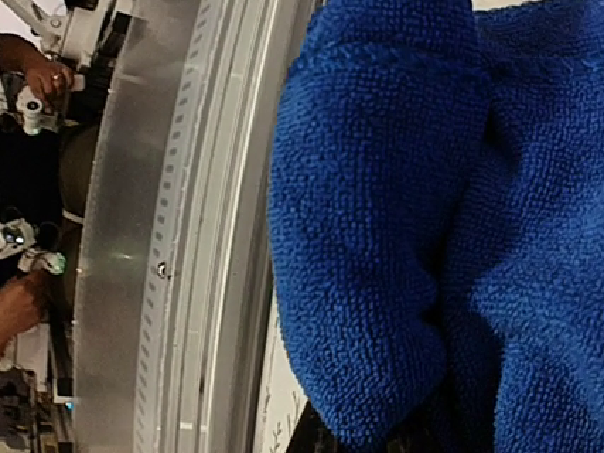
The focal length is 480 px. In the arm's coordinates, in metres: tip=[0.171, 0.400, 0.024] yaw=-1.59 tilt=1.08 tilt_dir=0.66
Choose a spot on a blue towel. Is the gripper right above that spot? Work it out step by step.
Blue towel: pixel (541, 204)
Spot straight below the gripper: (435, 399)
Error right in the picture ≈ 0.040 m
Error up in the picture ≈ 0.039 m
Picture right, in the arm's axes = (cos(yaw), sin(yaw)) = (cos(-1.59), sin(-1.59)) = (-0.019, -1.000)
Picture up, in the arm's axes = (-sin(yaw), cos(yaw)) = (1.000, -0.019)
Move = error right · picture right + error up · picture up = 0.040 · (-0.019, -1.000) + 0.039 · (1.000, -0.019) = (0.038, -0.041) m
New position = tip + move = (0.171, 0.400) + (0.038, -0.041) = (0.209, 0.359) m
Length of the move = √(0.038² + (-0.041)²) = 0.056 m
Lined up (within 0.02 m)? 0.056 ≥ 0.02, so no
